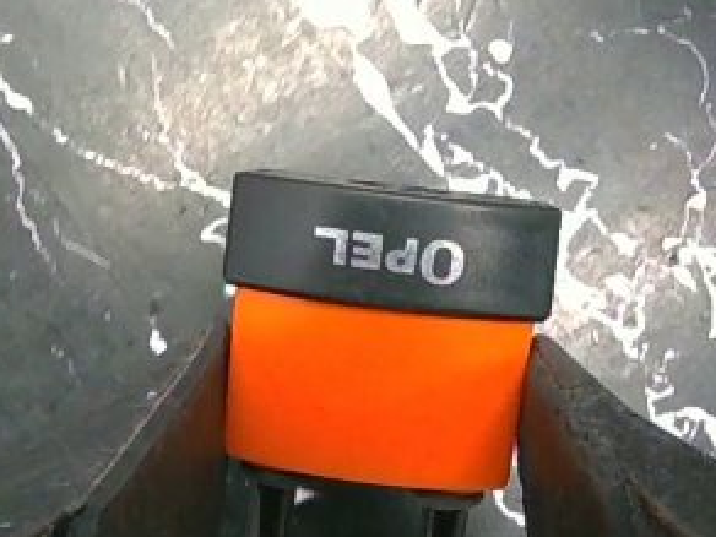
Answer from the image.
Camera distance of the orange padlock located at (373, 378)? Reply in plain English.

The orange padlock located at (373, 378) has a depth from the camera of 131 millimetres.

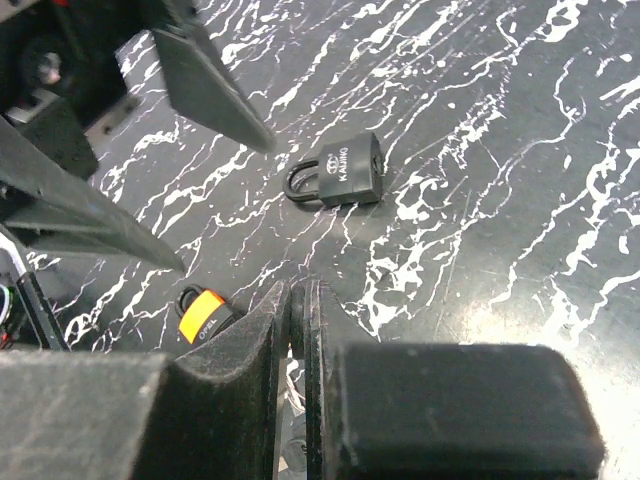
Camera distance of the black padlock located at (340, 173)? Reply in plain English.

The black padlock located at (340, 173) has a depth from the camera of 317 millimetres.

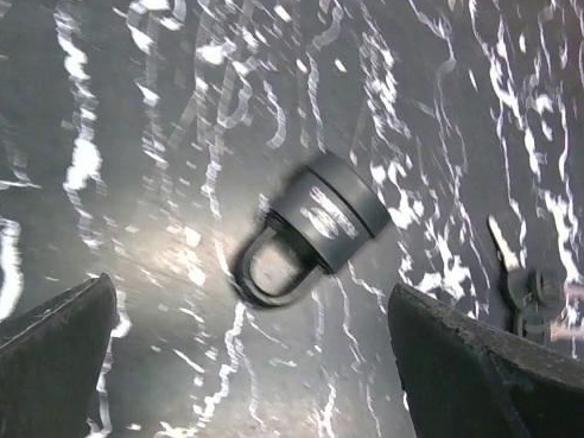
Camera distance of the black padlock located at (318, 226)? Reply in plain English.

The black padlock located at (318, 226) has a depth from the camera of 248 millimetres.

